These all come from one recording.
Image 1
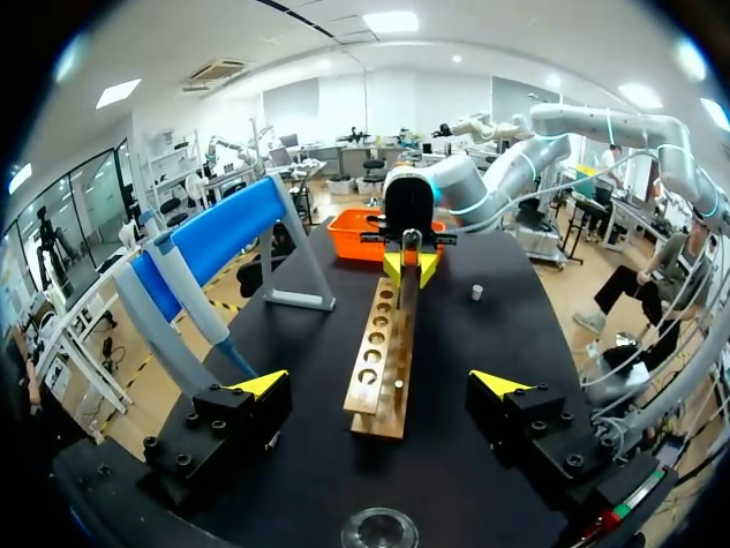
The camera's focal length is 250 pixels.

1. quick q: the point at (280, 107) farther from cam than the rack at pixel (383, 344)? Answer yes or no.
yes
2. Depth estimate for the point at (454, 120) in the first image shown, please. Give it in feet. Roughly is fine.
13
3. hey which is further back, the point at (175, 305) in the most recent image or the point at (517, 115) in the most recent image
point at (517, 115) in the most recent image
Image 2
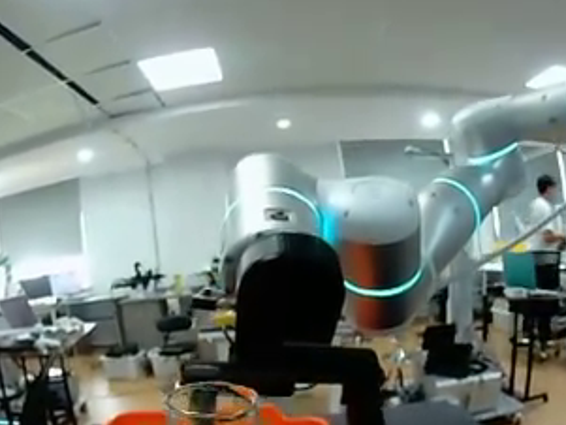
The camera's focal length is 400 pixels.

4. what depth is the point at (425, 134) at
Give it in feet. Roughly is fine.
17
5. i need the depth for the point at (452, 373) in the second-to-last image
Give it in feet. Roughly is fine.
1
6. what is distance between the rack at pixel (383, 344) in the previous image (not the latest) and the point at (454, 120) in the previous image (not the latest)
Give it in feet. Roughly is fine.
17
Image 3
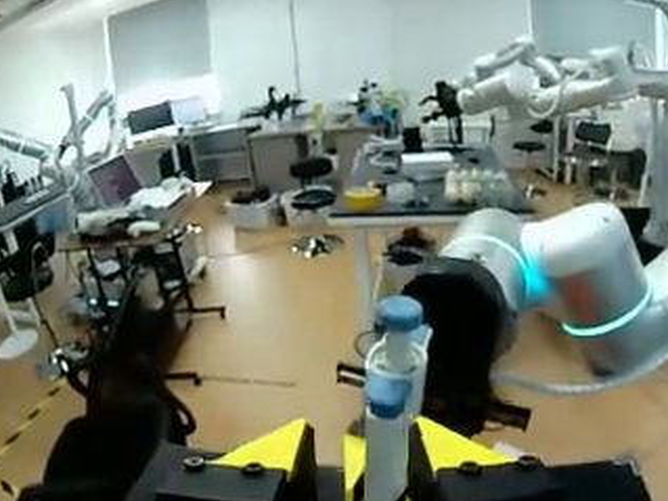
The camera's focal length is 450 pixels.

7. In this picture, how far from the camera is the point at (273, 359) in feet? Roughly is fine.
7
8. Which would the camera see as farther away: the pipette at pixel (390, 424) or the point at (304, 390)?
point at (304, 390)
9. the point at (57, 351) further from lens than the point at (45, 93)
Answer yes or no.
no
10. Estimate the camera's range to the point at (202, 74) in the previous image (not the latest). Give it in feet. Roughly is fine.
10
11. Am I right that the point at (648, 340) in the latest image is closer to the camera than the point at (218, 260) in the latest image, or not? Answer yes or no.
yes
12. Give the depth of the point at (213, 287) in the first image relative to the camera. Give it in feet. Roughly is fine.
6
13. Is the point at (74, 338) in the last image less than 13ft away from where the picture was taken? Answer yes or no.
yes
